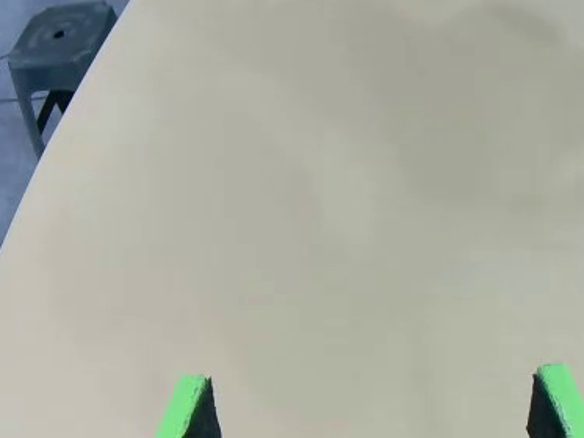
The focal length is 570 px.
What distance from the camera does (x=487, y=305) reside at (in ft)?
1.285

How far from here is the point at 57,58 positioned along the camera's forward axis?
1323 millimetres

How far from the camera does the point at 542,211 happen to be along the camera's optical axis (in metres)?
0.435

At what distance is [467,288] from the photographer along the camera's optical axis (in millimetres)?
400

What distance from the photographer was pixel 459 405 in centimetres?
35.2

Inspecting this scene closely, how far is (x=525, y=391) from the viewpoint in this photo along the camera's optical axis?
0.353 metres

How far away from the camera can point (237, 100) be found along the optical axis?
523 millimetres

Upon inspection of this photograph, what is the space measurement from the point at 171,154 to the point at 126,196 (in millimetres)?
56

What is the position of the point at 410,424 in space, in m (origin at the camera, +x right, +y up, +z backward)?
(0.075, -0.134, -0.348)

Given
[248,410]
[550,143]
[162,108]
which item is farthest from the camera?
[162,108]

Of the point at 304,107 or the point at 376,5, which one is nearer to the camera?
the point at 304,107

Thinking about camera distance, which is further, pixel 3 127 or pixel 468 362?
pixel 3 127

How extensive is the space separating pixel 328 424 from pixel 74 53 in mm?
1253

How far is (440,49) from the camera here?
555 mm

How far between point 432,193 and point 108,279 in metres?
0.266

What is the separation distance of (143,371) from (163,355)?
0.061 ft

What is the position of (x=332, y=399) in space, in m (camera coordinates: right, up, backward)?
(0.025, -0.119, -0.362)

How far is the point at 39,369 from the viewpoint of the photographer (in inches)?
15.10

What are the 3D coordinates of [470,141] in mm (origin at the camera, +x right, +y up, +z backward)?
(156, 69, -481)

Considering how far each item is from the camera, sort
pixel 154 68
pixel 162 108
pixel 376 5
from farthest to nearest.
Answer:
pixel 376 5
pixel 154 68
pixel 162 108

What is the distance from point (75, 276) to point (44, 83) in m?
1.125

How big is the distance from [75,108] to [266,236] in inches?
10.00

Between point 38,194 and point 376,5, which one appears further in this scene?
point 376,5
